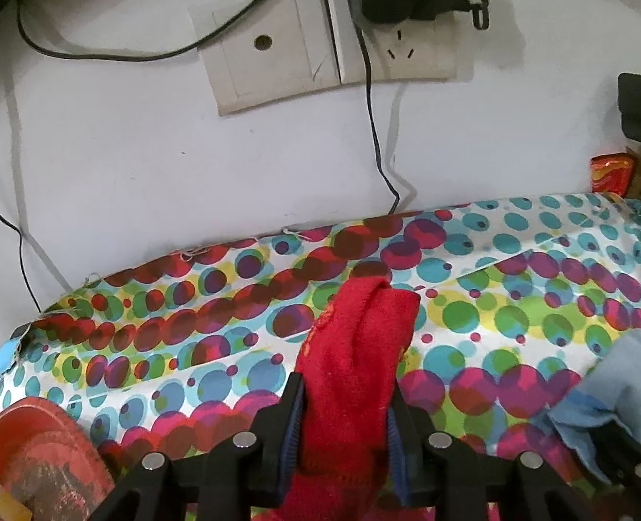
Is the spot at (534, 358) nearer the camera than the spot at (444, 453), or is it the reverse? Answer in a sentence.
The spot at (444, 453) sits closer.
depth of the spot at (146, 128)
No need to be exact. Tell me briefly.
Estimated at 187 mm.
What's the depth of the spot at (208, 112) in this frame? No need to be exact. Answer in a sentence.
That's 189 mm.
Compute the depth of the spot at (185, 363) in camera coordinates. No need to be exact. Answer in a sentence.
That's 188 mm.
